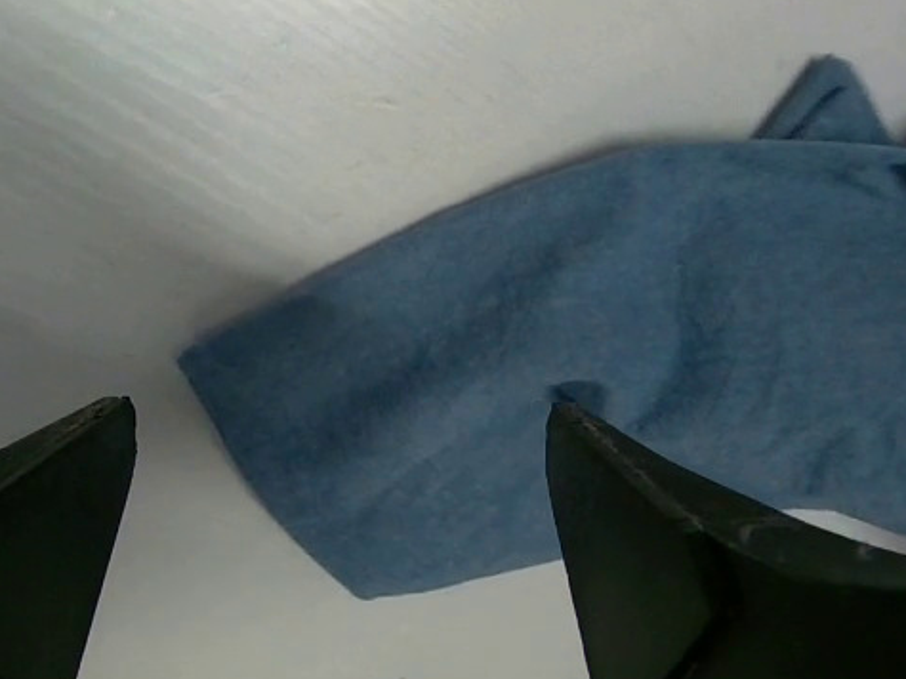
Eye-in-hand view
what's the forward distance to the blue cloth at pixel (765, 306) from the fingertips along the gripper's axis
Round it.
=> About 9 cm.
Would the gripper have to move left or right to meet the blue cloth?
=> Right.
